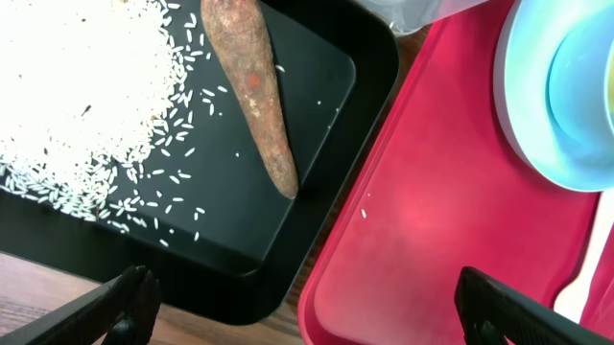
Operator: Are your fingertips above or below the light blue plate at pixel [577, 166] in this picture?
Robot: Below
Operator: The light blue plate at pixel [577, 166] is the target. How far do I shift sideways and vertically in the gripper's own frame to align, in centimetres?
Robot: Right: 21.8cm / down: 3.2cm
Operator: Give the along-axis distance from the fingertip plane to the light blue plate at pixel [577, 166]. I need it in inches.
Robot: 6.1in
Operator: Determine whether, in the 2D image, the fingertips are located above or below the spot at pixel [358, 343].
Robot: Above
